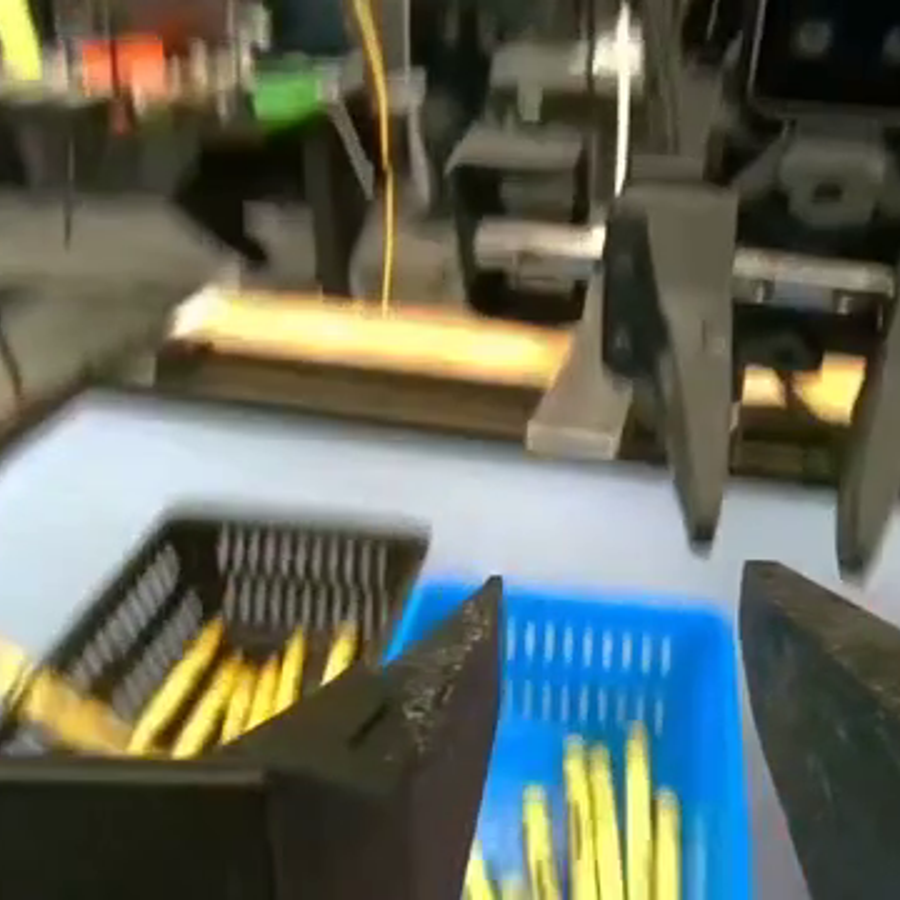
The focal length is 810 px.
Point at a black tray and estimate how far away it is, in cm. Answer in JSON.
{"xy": [276, 573], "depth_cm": 33.7}
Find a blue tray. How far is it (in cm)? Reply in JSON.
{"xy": [653, 676], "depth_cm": 29.2}
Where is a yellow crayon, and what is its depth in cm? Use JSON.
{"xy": [168, 698], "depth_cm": 30.6}
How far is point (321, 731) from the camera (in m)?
0.062
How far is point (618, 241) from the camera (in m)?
0.189
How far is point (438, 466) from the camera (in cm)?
43.9
